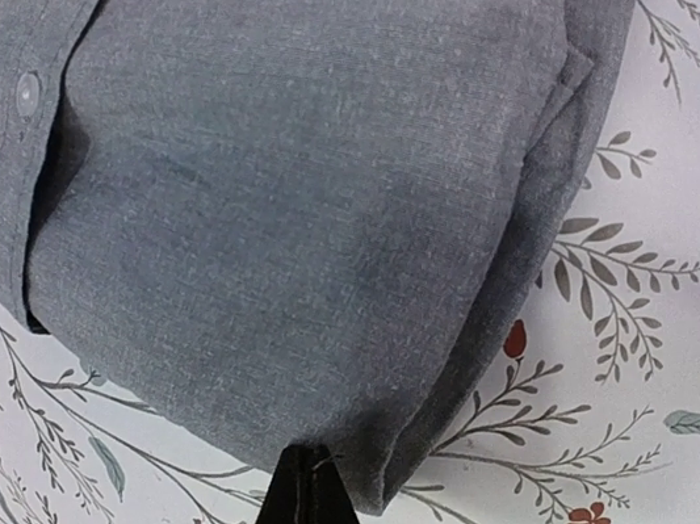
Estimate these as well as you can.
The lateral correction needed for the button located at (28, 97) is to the left.
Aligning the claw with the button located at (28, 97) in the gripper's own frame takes 7.5 cm to the left and 7.7 cm up.
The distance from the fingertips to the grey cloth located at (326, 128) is 7.3 cm.
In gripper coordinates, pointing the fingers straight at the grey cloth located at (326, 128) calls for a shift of 0.4 cm to the right and 6.9 cm up.
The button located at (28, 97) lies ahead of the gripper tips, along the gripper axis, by 4.7 cm.
